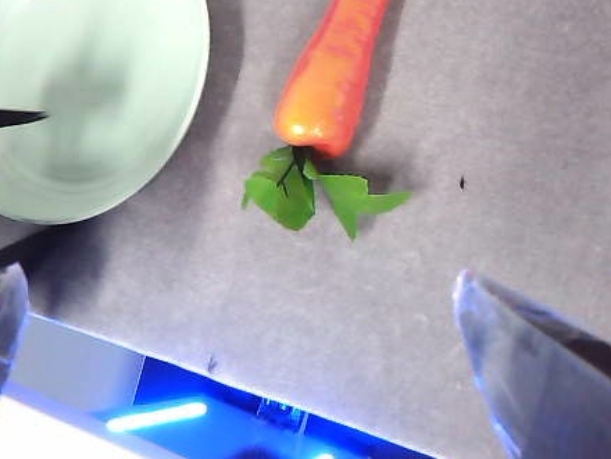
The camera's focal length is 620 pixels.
The Euclidean distance from the gripper fingertips to the plate @ [78, 24] is 32 centimeters.
In the gripper's forward direction, the gap from the tips to the carrot @ [322, 99] measures 18 centimeters.
To be in line with the carrot @ [322, 99], the fingertips should slide 4 centimeters right.
